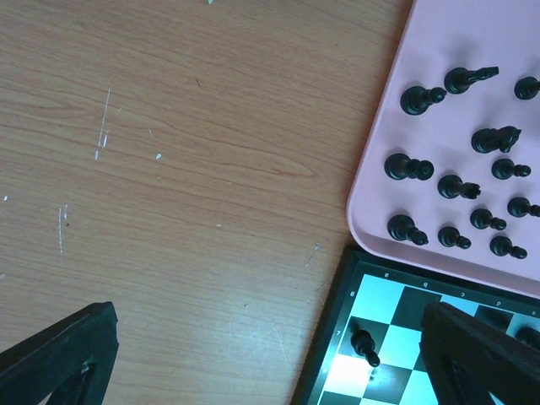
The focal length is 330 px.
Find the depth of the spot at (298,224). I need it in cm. ~24cm
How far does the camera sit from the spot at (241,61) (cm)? ~22cm
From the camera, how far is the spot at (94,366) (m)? ~0.08m
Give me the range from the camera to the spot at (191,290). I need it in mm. ~240mm
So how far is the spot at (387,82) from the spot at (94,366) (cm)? ~22cm
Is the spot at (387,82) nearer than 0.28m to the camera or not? yes
